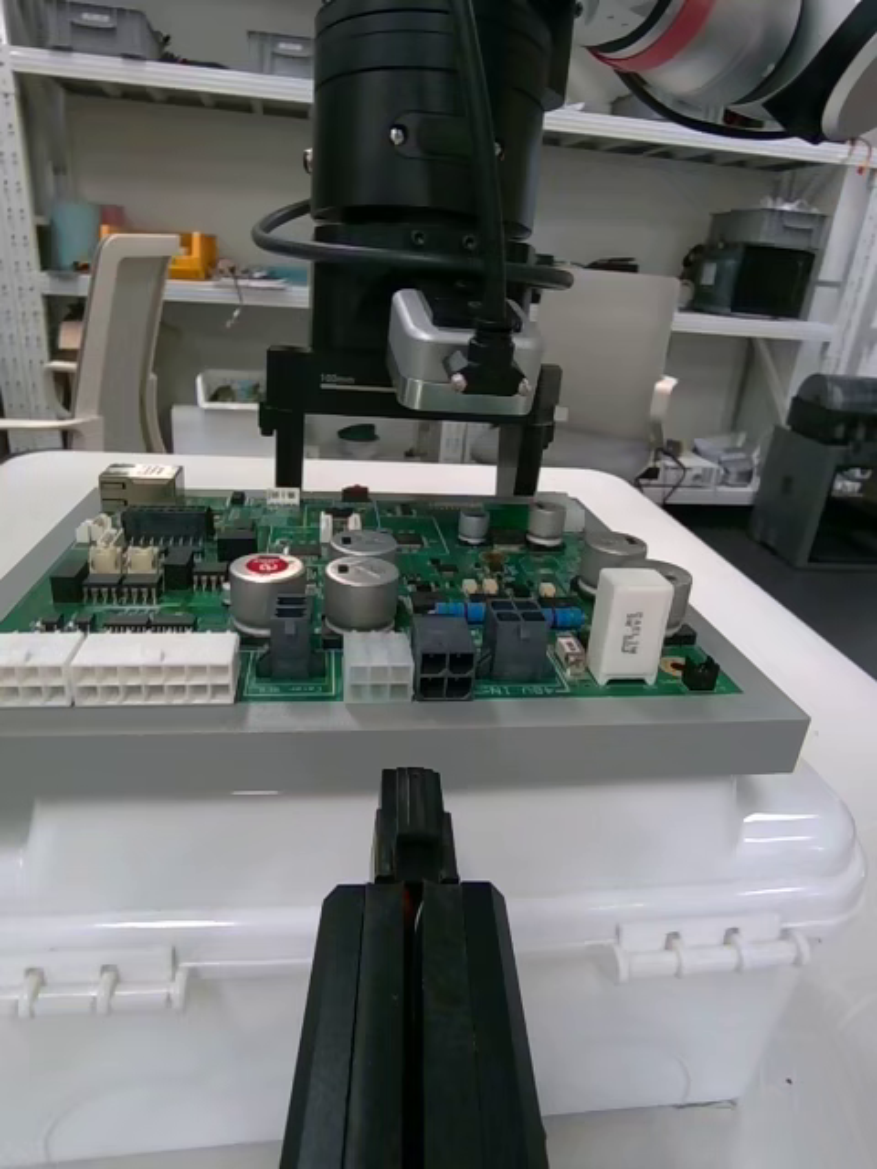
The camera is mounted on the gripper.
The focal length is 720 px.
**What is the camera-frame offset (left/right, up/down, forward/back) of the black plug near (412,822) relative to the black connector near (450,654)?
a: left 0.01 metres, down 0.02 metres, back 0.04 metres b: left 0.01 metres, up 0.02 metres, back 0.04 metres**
a

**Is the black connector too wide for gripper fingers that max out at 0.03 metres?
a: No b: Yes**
a

